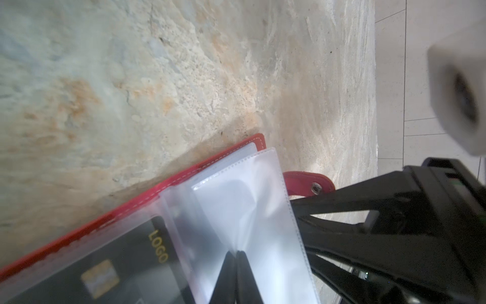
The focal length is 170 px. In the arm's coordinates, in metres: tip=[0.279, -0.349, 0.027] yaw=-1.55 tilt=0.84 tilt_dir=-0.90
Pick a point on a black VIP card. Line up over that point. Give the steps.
Black VIP card: at (132, 271)
Spot straight below the gripper: (222, 252)
Offset right in the image ≈ -0.047 m
Offset up in the image ≈ 0.006 m (as if seen from straight overhead; perspective puts the point's pixel below the landing spot)
Image right, in the arm's axes = (cos(yaw), sin(yaw)) = (cos(-1.55), sin(-1.55)) = (0.021, -1.000)
Image up, in the arm's axes = (-sin(yaw), cos(yaw)) = (1.000, 0.021)
Move = offset right * image right + offset up * image up = -0.047 * (0.021, -1.000) + 0.006 * (1.000, 0.021) = (0.005, 0.047) m
New position = tip + move = (0.279, -0.349) + (0.005, 0.047) = (0.284, -0.302) m
Distance to move = sqrt(0.005^2 + 0.047^2) = 0.047 m
Lined up before moving (within 0.02 m)? 0.047 >= 0.02, so no
